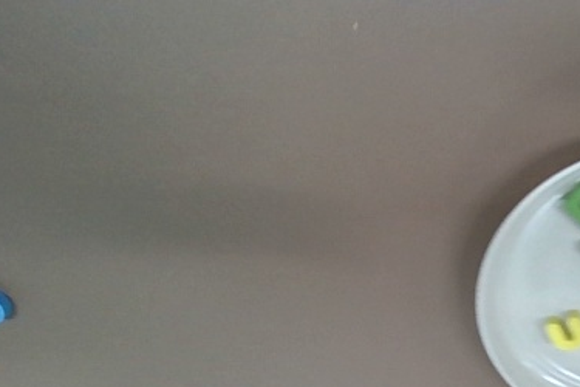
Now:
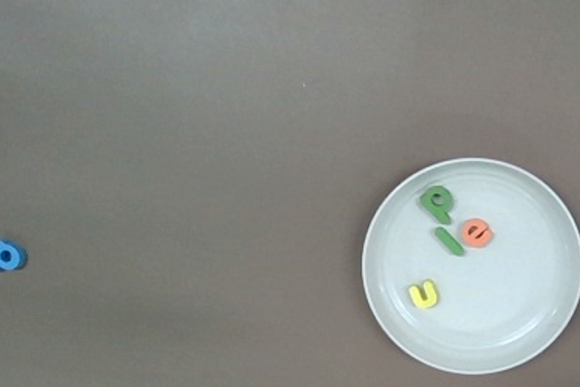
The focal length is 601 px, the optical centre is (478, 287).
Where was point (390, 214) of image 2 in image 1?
[517, 231]
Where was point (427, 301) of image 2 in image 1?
[572, 341]
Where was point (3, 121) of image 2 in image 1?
out of view
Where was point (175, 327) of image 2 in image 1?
[225, 376]
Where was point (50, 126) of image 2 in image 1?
out of view
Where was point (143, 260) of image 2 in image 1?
[163, 301]
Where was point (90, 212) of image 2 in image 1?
[75, 244]
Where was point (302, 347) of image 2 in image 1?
out of view
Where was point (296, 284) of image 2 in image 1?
[379, 321]
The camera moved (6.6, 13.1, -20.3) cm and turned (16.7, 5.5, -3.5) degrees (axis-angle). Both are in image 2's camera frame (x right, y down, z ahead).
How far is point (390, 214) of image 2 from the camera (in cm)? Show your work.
In image 1: (517, 231)
Lens distortion: small
With the camera's turn undone = (517, 231) rotated by (-16.7, -5.5, 3.5) degrees = (457, 409)
Disparity in y = 409 − 214 = 195 px
Pixels from centre = 409 − 287 = 122 px
Depth = (focal length × move down − pixels from centre × move ahead) ÷ disparity = (601 × 13.1 − 122 × (-20.3)) ÷ 195 = (7873.1 − (-2476.6)) ÷ 195 = 10349.7 ÷ 195 = 53.1 cm
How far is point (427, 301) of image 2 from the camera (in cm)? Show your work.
In image 1: (572, 341)
Lens distortion: small
With the camera's turn undone = (572, 341) rotated by (-16.7, -5.5, 3.5) degrees = (509, 531)
Disparity in y = 531 − 301 = 230 px
Pixels from centre = 531 − 287 = 244 px
Depth = (focal length × move down − pixels from centre × move ahead) ÷ disparity = (601 × 13.1 − 244 × (-20.3)) ÷ 230 = (7873.1 − (-4953.2)) ÷ 230 = 12826.3 ÷ 230 = 55.8 cm
